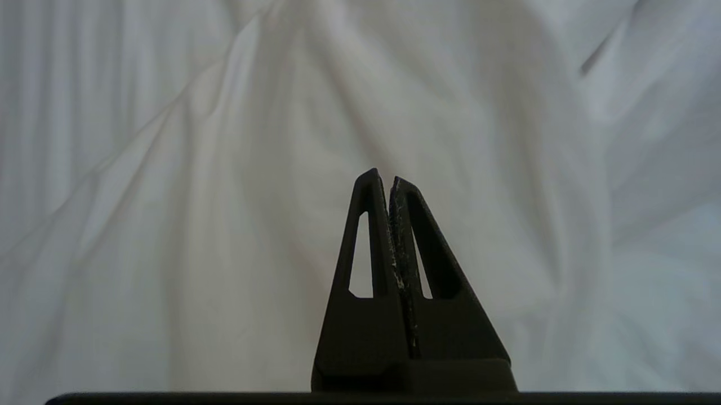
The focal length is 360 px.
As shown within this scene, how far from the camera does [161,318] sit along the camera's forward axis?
21.4 centimetres

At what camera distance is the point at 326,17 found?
19.0 cm

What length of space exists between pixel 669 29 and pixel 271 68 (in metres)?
0.217

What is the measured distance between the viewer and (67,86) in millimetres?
458

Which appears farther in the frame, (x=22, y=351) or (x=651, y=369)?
(x=651, y=369)

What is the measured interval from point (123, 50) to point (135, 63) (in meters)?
0.035

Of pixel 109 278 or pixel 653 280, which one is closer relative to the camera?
pixel 109 278

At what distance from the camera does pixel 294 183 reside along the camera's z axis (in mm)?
203

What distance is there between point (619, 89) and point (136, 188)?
28.3 centimetres

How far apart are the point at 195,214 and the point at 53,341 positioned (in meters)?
0.104

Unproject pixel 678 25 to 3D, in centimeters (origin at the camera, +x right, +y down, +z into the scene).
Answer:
(16.8, -9.5, 19.1)

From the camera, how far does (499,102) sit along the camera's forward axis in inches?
6.24

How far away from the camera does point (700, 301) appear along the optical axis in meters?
0.244

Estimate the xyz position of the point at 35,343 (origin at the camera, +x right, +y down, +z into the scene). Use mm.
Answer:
(-183, 78, 204)

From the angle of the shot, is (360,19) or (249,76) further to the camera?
(249,76)

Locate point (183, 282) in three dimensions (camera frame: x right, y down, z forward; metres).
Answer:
(-0.106, 0.046, 0.216)

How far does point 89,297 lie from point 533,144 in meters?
0.246

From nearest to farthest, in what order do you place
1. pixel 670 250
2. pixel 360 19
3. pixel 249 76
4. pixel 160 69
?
pixel 360 19 → pixel 249 76 → pixel 670 250 → pixel 160 69

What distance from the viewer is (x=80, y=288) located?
7.97 inches

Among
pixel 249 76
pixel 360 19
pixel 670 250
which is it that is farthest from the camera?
pixel 670 250

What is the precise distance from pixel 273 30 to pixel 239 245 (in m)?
0.128

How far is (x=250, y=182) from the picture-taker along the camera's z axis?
0.206 meters

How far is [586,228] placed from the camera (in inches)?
6.13
